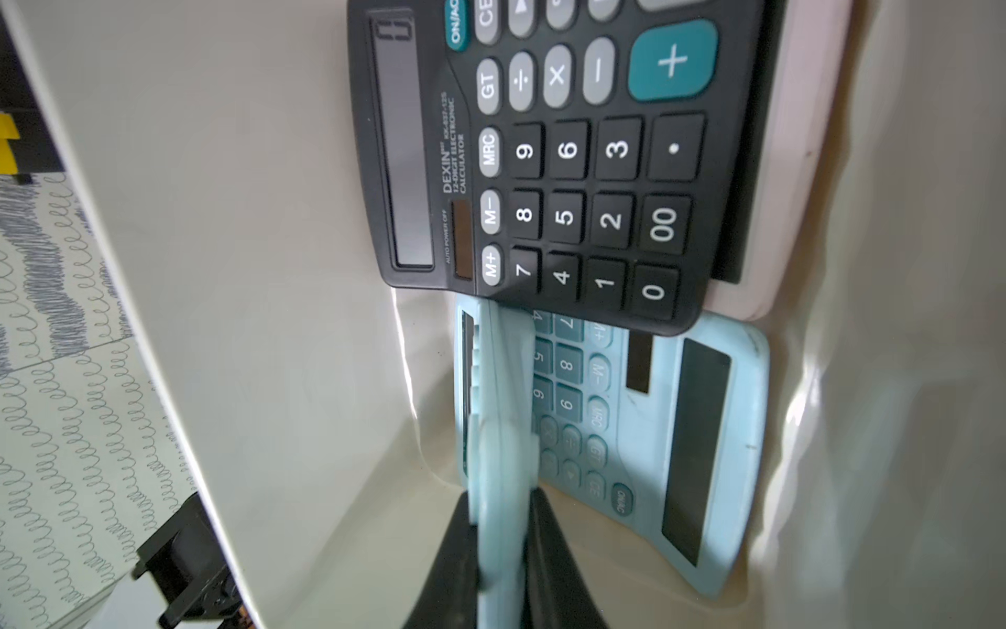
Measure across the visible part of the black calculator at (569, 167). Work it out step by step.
True span ~ 14.9 cm
Endpoints: (360, 167), (733, 167)
Span in the image = 733 - 360 = 373 px
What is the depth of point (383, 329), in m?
0.199
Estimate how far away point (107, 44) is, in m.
0.102
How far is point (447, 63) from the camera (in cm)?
13.8
